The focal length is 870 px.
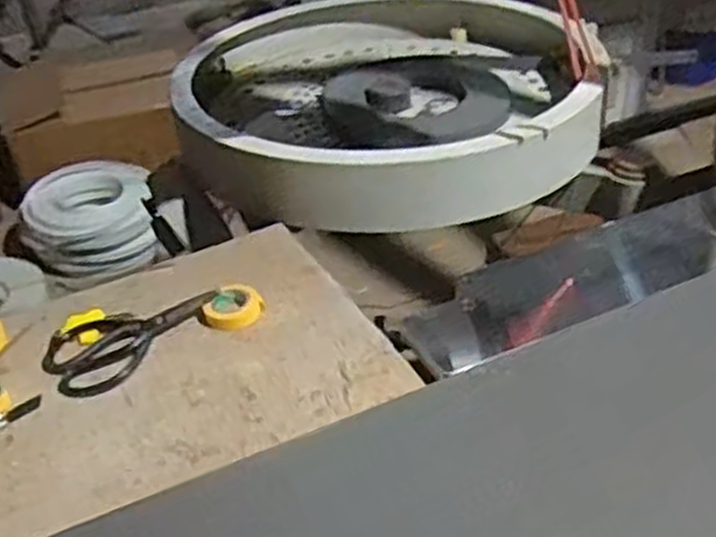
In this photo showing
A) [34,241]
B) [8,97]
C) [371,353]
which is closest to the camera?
[371,353]

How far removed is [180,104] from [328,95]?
238mm

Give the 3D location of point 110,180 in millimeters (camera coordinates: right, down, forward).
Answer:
(-720, -256, 2549)

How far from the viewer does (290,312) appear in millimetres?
963

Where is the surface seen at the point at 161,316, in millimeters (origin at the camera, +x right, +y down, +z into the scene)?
(-216, 53, 960)

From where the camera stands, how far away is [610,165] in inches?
49.28

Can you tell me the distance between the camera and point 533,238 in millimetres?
1522

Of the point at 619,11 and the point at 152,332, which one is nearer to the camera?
the point at 152,332

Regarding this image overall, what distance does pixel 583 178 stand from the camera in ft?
4.20

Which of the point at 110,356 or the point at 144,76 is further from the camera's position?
the point at 144,76

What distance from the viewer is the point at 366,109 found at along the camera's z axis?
1.31 m

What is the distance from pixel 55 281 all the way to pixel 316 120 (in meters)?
1.41

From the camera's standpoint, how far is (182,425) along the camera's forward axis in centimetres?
84.9

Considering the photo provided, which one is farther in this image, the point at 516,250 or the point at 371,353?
the point at 516,250

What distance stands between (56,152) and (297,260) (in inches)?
74.78

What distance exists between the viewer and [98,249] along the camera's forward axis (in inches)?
98.42

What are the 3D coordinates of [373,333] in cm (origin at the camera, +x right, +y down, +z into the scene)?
(1.7, 7.0, 93.8)

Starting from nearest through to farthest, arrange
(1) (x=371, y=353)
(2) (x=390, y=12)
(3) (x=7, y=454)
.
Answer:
(3) (x=7, y=454) → (1) (x=371, y=353) → (2) (x=390, y=12)

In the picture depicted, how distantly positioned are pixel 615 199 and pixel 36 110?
2.02m

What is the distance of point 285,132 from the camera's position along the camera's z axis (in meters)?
1.31

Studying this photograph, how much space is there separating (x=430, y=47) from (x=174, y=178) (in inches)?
21.17

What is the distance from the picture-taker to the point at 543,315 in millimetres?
1307

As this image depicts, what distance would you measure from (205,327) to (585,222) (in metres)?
0.64
